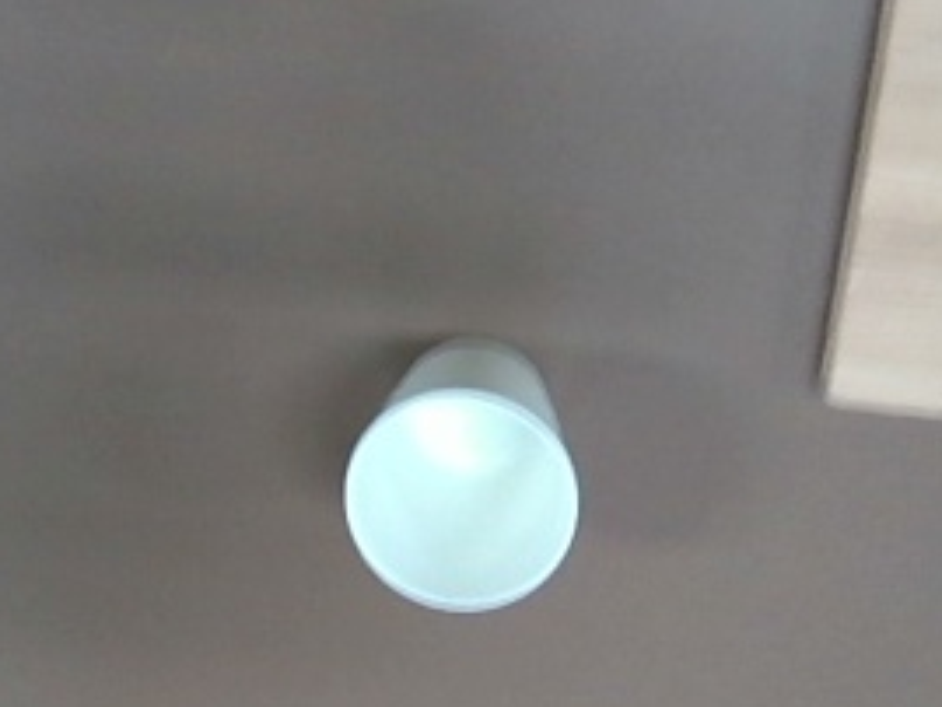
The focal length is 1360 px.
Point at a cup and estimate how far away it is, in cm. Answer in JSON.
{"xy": [463, 547], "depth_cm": 47.5}
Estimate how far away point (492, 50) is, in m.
0.478
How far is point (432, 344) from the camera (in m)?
0.511
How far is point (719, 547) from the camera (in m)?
0.526
